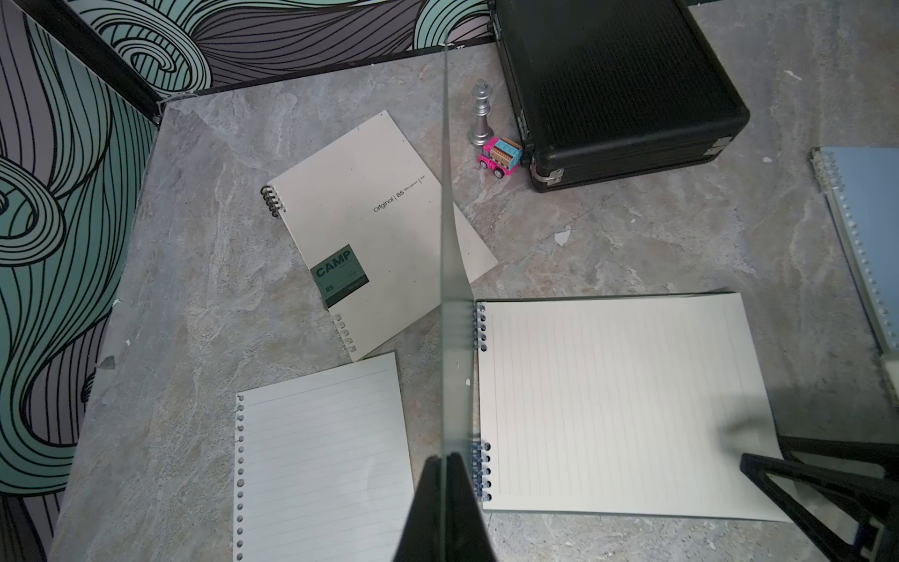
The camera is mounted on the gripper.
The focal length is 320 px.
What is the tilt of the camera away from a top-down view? Approx. 21°
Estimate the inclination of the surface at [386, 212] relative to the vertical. Approx. 90°
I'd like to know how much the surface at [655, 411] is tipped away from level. Approx. 1°
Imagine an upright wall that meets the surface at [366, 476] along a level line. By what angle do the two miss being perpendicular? Approx. 2°
